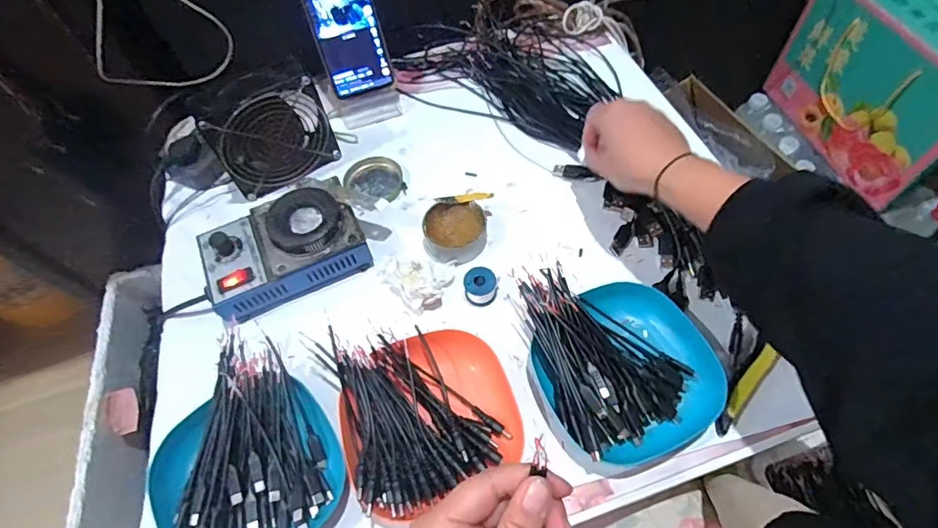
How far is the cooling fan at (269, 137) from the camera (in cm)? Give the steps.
Edges: (217, 158), (324, 111)
Physical size ~ 12.6 cm
Apparent size = sqrt((324 - 217)**2 + (158 - 111)**2) = 117 px
Focal length ~ 510 px
Distance from the camera = focal length * physical size / apparent size = 510 * 12.6 / 117 = 54.9 cm
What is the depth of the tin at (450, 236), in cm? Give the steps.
Edges: (422, 230), (487, 230)
Physical size ~ 6.6 cm
Apparent size = 487 - 422 = 65 px
Distance from the camera = focal length * physical size / apparent size = 510 * 6.6 / 65 = 51.8 cm
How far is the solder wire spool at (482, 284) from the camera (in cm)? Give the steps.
Edges: (480, 266), (480, 306)
Physical size ~ 3.8 cm
Apparent size = 306 - 266 = 40 px
Distance from the camera = focal length * physical size / apparent size = 510 * 3.8 / 40 = 48.5 cm
